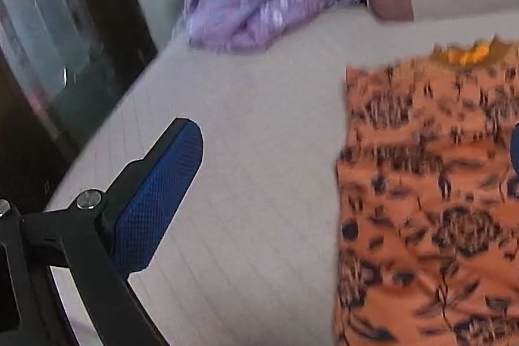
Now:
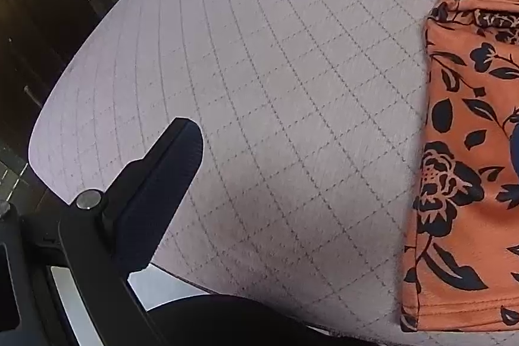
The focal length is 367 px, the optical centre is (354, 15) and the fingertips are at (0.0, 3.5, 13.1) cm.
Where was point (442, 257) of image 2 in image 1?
[361, 323]
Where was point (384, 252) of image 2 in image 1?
[323, 325]
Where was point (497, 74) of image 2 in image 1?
[392, 195]
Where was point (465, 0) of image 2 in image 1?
[365, 141]
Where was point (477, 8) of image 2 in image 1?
[375, 146]
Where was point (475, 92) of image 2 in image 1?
[375, 210]
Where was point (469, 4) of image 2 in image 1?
[369, 143]
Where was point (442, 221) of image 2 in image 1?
[356, 299]
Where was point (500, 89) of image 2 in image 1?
[395, 205]
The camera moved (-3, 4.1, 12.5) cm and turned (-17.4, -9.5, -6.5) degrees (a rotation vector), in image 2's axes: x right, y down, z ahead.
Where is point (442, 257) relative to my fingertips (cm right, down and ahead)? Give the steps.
Match in image 1: (361, 323)
Lens distortion: too large to triangulate
Depth ≈ 19.5 cm
Right of the camera ≈ 5.7 cm
Down from the camera ≈ 15.7 cm
From the fingertips = (right, down, depth) − fingertips = (5.7, 15.7, 19.5) − (0.0, 3.5, 13.1) = (5.7, 12.2, 6.4) cm
Would closing now pinch that exact spot? no
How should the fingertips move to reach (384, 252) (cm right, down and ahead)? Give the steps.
Match in image 1: (323, 325)
Lens distortion: too large to triangulate
Depth ≈ 21.7 cm
Right of the camera ≈ 2.0 cm
Down from the camera ≈ 16.6 cm
From the fingertips = (right, down, depth) − fingertips = (2.0, 16.6, 21.7) − (0.0, 3.5, 13.1) = (2.0, 13.1, 8.6) cm
Would closing now pinch that exact spot? no
